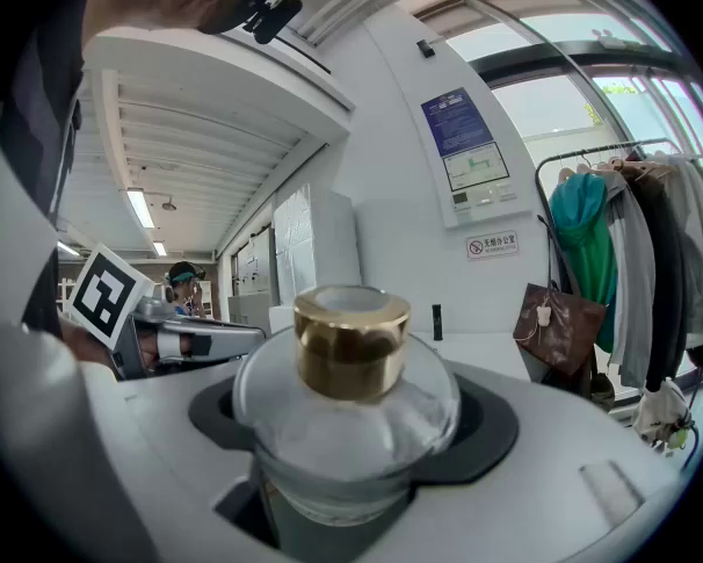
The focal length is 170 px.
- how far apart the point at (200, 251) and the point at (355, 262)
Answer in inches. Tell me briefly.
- A string stretched from the point at (200, 251) to the point at (355, 262) would measure 194.0 inches.
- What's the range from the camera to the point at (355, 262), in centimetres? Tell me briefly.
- The range from the camera to the point at (355, 262) is 108.5 centimetres.
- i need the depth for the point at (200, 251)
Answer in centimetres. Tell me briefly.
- In this image, the depth of the point at (200, 251) is roughly 376.7 centimetres.
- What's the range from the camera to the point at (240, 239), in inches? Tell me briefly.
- The camera is separated from the point at (240, 239) by 118.9 inches.
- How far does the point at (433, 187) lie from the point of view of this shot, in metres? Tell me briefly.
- The point at (433, 187) is at a depth of 0.846 metres.
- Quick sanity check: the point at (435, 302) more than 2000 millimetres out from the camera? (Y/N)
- N.
